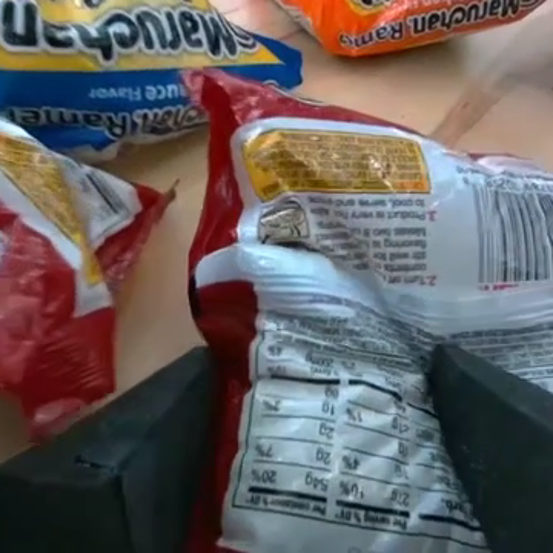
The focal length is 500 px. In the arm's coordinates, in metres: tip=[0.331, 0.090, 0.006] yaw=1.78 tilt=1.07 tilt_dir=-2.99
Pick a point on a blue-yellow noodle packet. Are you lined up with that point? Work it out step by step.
Blue-yellow noodle packet: pixel (69, 63)
Where the gripper would land, going straight down: (326, 367)
Error right in the picture ~ -0.070 m
Error up in the picture ~ 0.074 m
Picture right, in the arm's axes = (cos(yaw), sin(yaw)) = (cos(1.78), sin(1.78)) = (-0.208, 0.978)
Picture up, in the arm's axes = (-sin(yaw), cos(yaw)) = (-0.978, -0.208)
Move = error right * picture right + error up * picture up = -0.070 * (-0.208, 0.978) + 0.074 * (-0.978, -0.208) = (-0.058, -0.084) m
New position = tip + move = (0.331, 0.090) + (-0.058, -0.084) = (0.273, 0.006) m
Distance to move = sqrt((-0.058)**2 + (-0.084)**2) = 0.102 m
Lined up (within 0.02 m)? 0.102 >= 0.02, so no
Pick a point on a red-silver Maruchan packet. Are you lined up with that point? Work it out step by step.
Red-silver Maruchan packet: pixel (387, 246)
Where the gripper would land, going straight down: (326, 367)
Error right in the picture ~ 0.008 m
Error up in the picture ~ 0.010 m
Picture right, in the arm's axes = (cos(yaw), sin(yaw)) = (cos(1.78), sin(1.78)) = (-0.208, 0.978)
Picture up, in the arm's axes = (-sin(yaw), cos(yaw)) = (-0.978, -0.208)
Move = error right * picture right + error up * picture up = 0.008 * (-0.208, 0.978) + 0.010 * (-0.978, -0.208) = (-0.011, 0.006) m
New position = tip + move = (0.331, 0.090) + (-0.011, 0.006) = (0.320, 0.096) m
Distance to move = sqrt((-0.011)**2 + 0.006**2) = 0.013 m
Lined up (within 0.02 m)? 0.013 < 0.02, so yes
